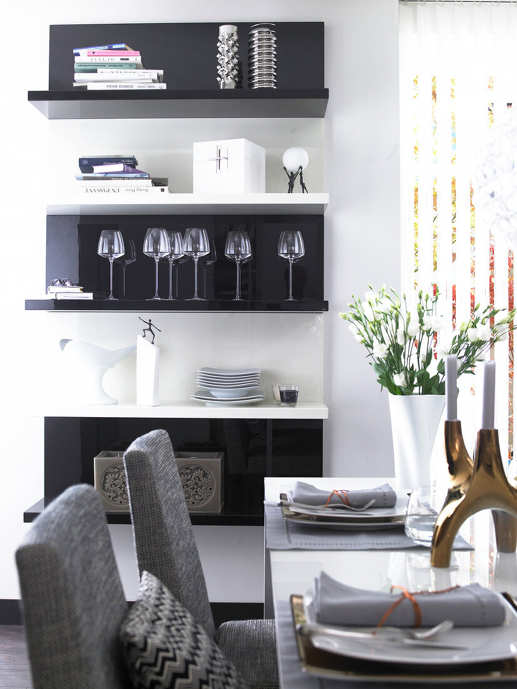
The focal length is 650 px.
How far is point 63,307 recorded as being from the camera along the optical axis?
2.58 m

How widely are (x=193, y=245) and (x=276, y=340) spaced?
57 centimetres

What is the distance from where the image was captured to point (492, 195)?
1.46 m

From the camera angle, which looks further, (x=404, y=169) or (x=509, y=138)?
(x=404, y=169)

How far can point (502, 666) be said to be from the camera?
2.51 feet

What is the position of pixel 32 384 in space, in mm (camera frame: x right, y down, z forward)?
(-997, 175, 2846)

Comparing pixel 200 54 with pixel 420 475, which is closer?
pixel 420 475

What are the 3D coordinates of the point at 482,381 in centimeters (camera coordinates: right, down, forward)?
(39, 6, 111)

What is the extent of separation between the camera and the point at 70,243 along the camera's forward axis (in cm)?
282

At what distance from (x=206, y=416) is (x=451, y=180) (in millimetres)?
1524

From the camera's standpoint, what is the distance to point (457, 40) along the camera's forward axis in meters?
2.86

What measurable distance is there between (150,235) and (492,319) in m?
1.52

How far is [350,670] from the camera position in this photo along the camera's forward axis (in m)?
0.76

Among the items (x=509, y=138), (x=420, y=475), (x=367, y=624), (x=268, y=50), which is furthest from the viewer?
(x=268, y=50)

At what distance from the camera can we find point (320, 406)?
8.46ft

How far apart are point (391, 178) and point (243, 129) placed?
68cm

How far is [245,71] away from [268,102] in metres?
0.28

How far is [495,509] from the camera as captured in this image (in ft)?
3.75

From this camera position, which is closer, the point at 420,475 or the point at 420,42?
the point at 420,475

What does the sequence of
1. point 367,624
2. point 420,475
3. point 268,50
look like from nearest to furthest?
point 367,624, point 420,475, point 268,50

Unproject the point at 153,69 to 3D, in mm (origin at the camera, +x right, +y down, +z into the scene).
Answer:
(-443, -1161, 2730)

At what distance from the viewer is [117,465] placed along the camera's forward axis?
2.52 meters

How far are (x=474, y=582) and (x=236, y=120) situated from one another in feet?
7.46
